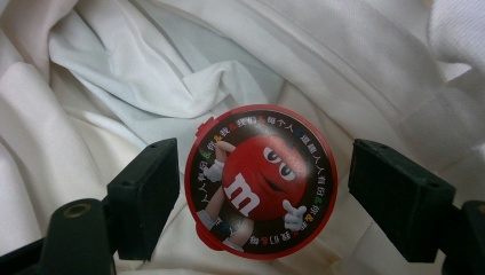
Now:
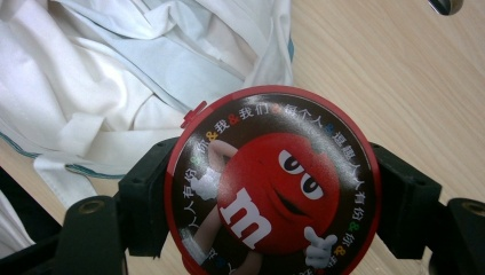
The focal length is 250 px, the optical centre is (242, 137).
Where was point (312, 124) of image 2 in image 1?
moved
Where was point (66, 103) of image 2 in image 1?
hidden
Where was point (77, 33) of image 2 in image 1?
[89, 104]
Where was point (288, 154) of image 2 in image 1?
moved
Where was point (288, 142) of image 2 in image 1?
moved
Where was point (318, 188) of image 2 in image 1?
moved
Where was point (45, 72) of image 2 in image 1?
[24, 177]
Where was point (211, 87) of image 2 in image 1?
hidden
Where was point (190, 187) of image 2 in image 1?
moved
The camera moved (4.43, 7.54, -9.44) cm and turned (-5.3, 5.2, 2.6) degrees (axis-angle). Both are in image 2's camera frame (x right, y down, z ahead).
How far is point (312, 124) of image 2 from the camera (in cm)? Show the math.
Match in image 1: it moved, so can't triangulate
Estimated depth ≈ 6.7 cm
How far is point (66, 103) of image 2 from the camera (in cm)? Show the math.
Match in image 1: hidden, so can't triangulate
Estimated depth ≈ 24.3 cm
